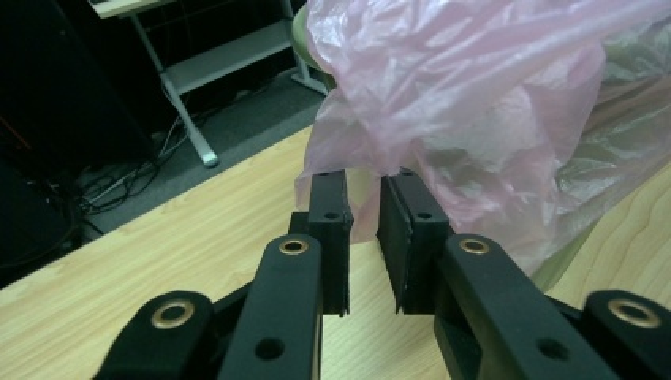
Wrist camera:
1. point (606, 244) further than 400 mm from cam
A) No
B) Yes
A) No
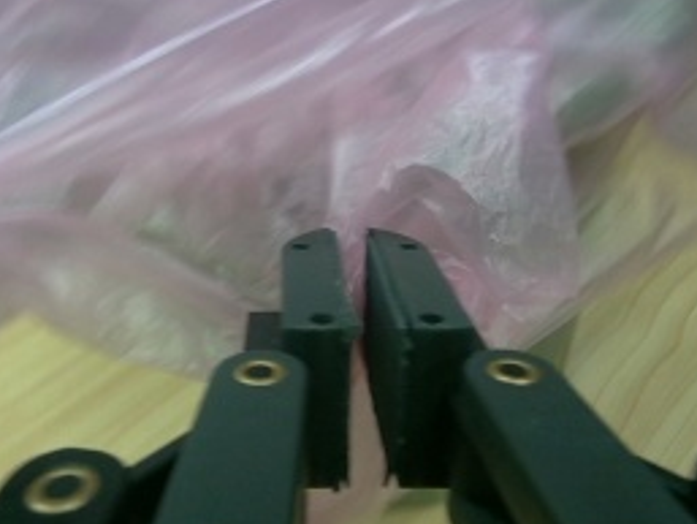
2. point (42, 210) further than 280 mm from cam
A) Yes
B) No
B) No
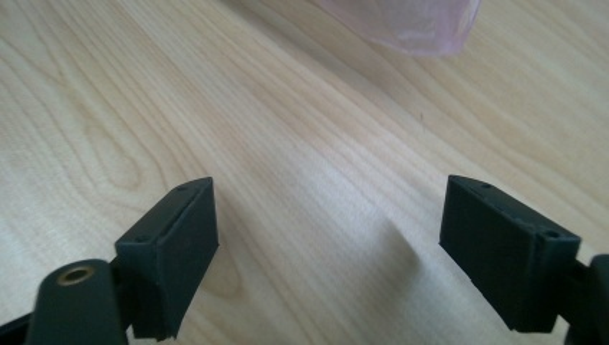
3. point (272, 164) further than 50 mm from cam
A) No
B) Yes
B) Yes
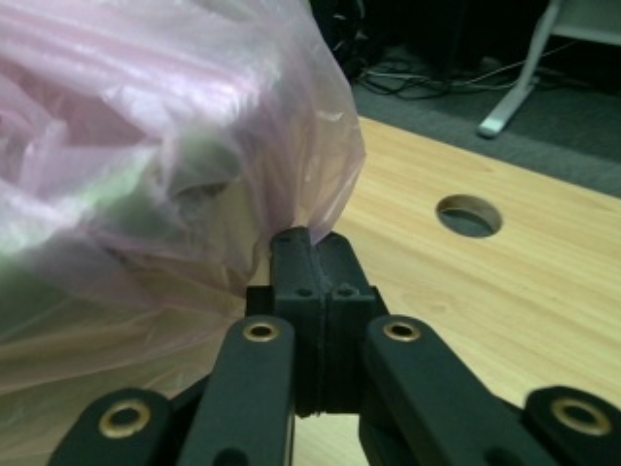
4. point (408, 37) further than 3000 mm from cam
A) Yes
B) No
B) No
